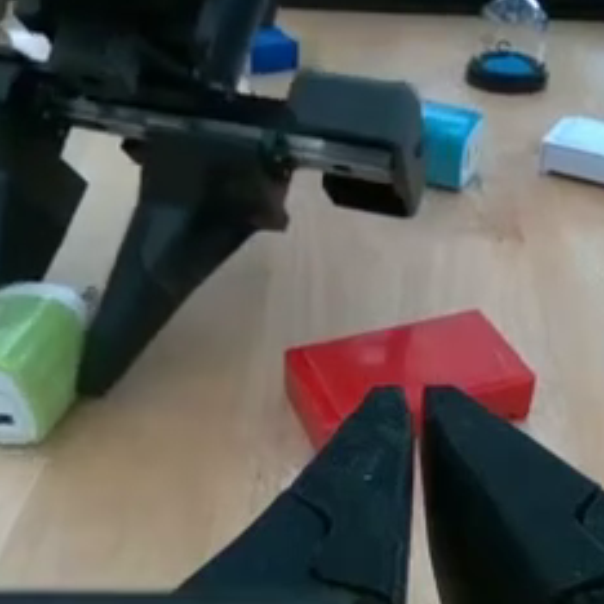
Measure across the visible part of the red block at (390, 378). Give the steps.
Actual size ≈ 6.6 cm
Edges: (287, 392), (523, 361)
Size in the image = √((523 - 287)² + (392 - 361)²) = 238 px
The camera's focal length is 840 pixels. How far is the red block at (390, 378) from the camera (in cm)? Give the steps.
Depth = focal length · actual size / size in the image = 840 · 6.6 / 238 = 23.3 cm
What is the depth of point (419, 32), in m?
0.539
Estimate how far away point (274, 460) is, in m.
0.220
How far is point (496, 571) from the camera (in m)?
0.074
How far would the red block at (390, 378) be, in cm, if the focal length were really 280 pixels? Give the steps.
Depth = focal length · actual size / size in the image = 280 · 6.6 / 238 = 7.8 cm
